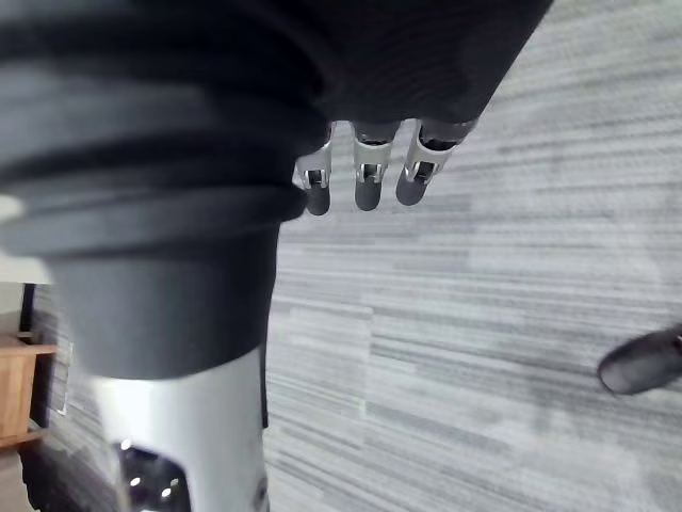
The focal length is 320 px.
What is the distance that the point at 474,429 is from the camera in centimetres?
55.8

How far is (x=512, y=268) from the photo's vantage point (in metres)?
0.57

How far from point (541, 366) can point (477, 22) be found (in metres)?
0.59

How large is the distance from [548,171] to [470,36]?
2.025ft

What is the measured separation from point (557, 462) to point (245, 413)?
61.5 centimetres

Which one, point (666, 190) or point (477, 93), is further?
point (666, 190)

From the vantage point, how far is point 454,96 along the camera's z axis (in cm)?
9.1

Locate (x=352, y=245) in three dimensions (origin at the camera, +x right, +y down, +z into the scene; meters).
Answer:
(0.048, -0.055, 0.782)

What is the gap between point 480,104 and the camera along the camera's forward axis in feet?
0.33

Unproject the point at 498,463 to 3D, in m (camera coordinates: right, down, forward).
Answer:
(0.273, 0.322, 0.529)

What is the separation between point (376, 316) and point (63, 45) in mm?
699

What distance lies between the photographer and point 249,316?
0.206 ft

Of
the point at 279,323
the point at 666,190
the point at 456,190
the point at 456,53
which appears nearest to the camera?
the point at 456,53

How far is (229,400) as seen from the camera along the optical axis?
6.2 centimetres

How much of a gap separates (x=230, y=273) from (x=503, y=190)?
653mm

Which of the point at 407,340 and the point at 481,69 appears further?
the point at 407,340

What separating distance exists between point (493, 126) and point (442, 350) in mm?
447

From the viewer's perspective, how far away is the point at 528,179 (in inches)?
22.78

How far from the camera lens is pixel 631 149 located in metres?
0.50

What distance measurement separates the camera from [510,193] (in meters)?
0.59

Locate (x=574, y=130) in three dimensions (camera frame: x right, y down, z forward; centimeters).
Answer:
(41.8, -23.7, 55.2)

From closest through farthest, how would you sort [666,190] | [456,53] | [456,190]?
[456,53] → [666,190] → [456,190]
